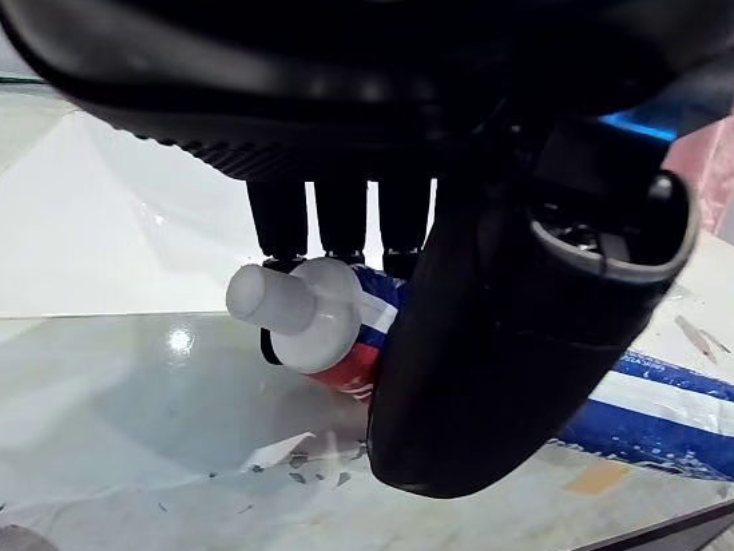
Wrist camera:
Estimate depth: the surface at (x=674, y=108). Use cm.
5.1cm.
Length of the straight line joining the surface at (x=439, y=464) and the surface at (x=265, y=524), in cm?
11.5cm.
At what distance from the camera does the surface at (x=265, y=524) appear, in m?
0.158m.
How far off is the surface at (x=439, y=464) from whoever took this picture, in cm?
7.7cm.
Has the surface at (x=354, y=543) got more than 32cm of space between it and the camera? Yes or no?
No.
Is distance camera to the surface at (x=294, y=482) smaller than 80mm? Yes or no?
No.
